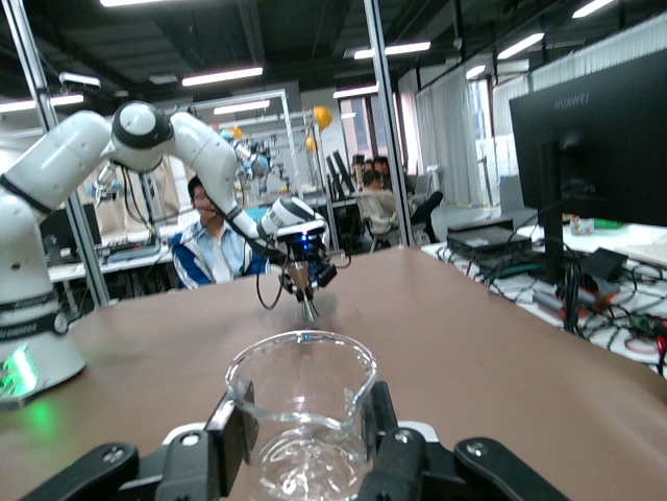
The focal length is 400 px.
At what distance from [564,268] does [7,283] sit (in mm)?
1161

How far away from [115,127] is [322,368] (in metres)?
0.886

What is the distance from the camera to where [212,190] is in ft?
3.020

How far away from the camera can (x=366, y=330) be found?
2.774ft

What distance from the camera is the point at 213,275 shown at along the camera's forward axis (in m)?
2.052

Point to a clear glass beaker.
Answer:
(299, 402)

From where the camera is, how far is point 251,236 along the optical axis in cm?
89.9

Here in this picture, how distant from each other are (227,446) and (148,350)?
93.1 centimetres

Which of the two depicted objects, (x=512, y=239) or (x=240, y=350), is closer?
(x=240, y=350)

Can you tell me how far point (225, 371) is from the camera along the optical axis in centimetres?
77.0

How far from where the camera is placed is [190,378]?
30.10 inches

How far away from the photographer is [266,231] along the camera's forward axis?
0.873 metres

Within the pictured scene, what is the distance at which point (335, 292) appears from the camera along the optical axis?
3.739ft

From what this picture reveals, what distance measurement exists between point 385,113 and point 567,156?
69.5 centimetres

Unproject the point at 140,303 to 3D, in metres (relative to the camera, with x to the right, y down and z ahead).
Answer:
(-0.691, 0.180, 1.416)

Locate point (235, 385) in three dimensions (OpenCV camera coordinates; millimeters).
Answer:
(-36, 48, 145)

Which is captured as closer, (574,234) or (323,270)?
(323,270)

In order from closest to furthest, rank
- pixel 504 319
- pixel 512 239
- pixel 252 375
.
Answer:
pixel 252 375
pixel 504 319
pixel 512 239
